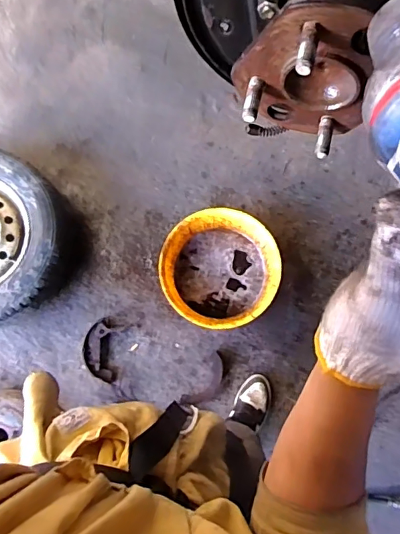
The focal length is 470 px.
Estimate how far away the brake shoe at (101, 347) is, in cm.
140.6
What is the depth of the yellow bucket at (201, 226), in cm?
142.7
